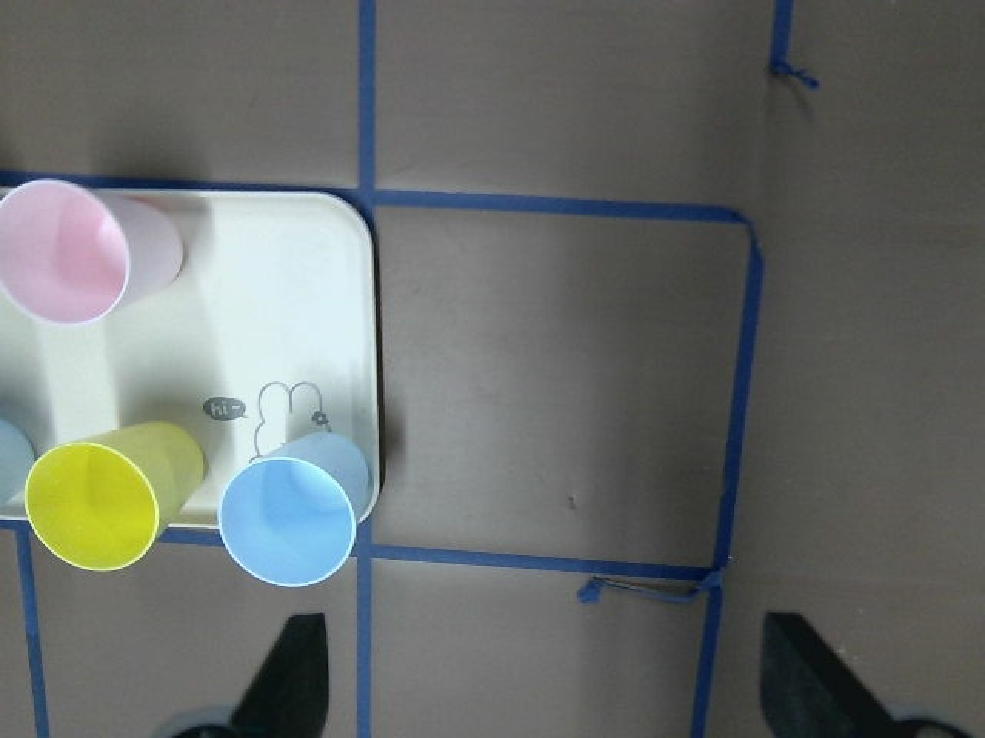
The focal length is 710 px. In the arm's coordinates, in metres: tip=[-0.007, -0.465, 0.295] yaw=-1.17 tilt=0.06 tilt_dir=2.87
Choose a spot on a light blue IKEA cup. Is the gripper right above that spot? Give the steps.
Light blue IKEA cup: pixel (285, 508)
Spot straight below the gripper: (537, 384)
Error right in the image ≈ -0.162 m
Error up in the image ≈ -0.075 m
Image right, in the arm's axes = (cos(yaw), sin(yaw)) = (cos(-1.17), sin(-1.17)) = (0.390, -0.921)
Image up, in the arm's axes = (-sin(yaw), cos(yaw)) = (0.921, 0.390)
Move = error right * image right + error up * image up = -0.162 * (0.390, -0.921) + (-0.075) * (0.921, 0.390) = (-0.132, 0.120) m
New position = tip + move = (-0.007, -0.465) + (-0.132, 0.120) = (-0.139, -0.345) m
Distance to move = sqrt((-0.132)^2 + 0.120^2) = 0.178 m
Lined up (within 0.02 m)? 0.178 >= 0.02, so no
